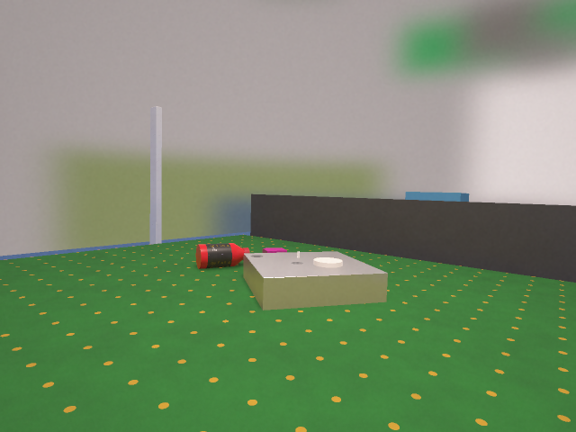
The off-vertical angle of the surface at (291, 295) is 0 deg.
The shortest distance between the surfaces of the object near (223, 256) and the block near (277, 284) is 0.08 m.
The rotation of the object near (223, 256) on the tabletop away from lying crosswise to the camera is 27 deg.
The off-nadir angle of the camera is 86 deg.
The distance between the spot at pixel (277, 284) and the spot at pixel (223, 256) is 0.28 m.
